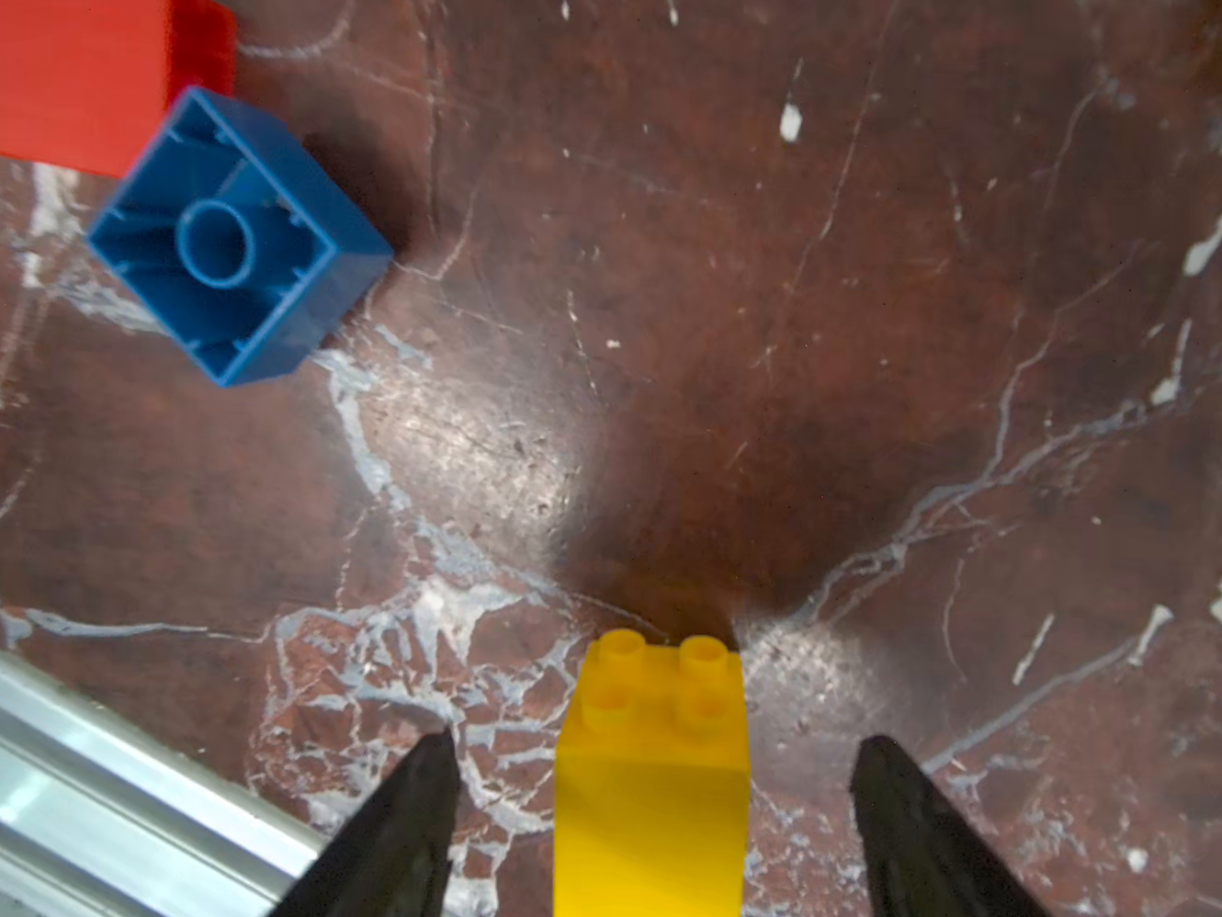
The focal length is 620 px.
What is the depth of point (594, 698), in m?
0.10
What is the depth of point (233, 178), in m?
0.11
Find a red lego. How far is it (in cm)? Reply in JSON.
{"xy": [84, 39], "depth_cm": 10.4}
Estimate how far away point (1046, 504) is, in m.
0.12
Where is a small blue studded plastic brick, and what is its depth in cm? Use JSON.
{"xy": [231, 233], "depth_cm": 10.8}
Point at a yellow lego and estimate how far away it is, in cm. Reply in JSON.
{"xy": [654, 739], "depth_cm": 10.1}
